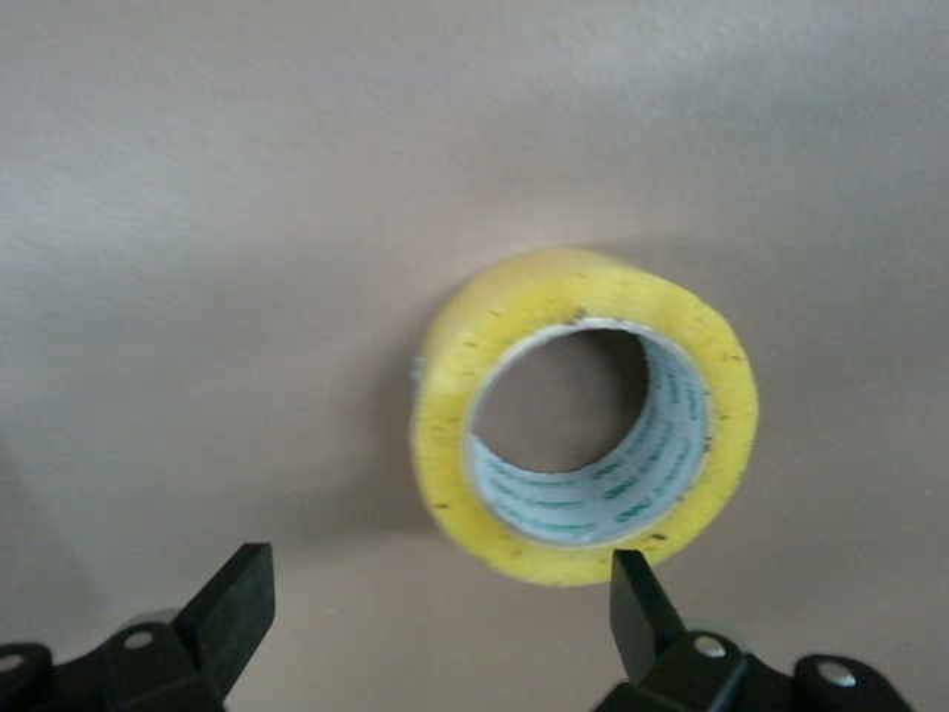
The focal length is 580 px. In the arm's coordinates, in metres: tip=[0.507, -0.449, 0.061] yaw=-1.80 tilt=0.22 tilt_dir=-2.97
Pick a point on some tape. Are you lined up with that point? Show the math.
Tape: at (544, 527)
Where the gripper would land: (440, 535)
Error right in the picture: about 0.036 m
Error up in the picture: about -0.006 m
Picture right, in the arm's axes = (cos(yaw), sin(yaw)) = (cos(-1.80), sin(-1.80)) = (-0.227, -0.974)
Picture up, in the arm's axes = (-sin(yaw), cos(yaw)) = (0.974, -0.227)
Move = error right * picture right + error up * picture up = 0.036 * (-0.227, -0.974) + (-0.006) * (0.974, -0.227) = (-0.014, -0.034) m
Target = tip + move = (0.507, -0.449) + (-0.014, -0.034) = (0.493, -0.483) m
Distance to move = sqrt((-0.014)^2 + (-0.034)^2) = 0.037 m
Lined up (within 0.02 m)? 0.037 >= 0.02, so no
